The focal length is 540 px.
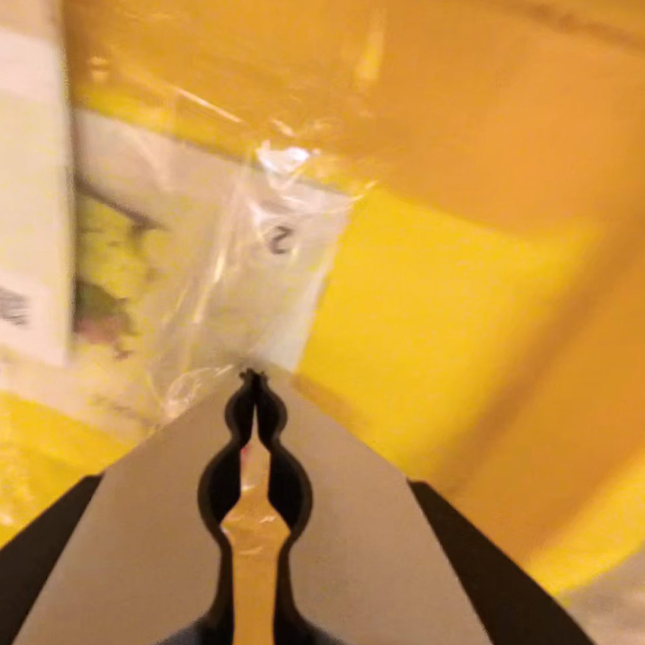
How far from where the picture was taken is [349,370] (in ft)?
0.51

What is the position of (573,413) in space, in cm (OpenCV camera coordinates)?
(5.6, 2.3, 13.0)

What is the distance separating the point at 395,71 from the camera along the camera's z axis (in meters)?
0.12

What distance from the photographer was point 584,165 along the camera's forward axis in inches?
4.90

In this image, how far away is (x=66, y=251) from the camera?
133mm

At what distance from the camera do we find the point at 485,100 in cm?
12.0

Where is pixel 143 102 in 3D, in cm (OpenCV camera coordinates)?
(-4.2, -4.7, 12.7)

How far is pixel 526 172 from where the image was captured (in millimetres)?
126

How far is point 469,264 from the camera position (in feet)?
0.45

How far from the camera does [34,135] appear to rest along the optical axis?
4.64 inches

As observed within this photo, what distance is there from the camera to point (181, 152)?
131mm
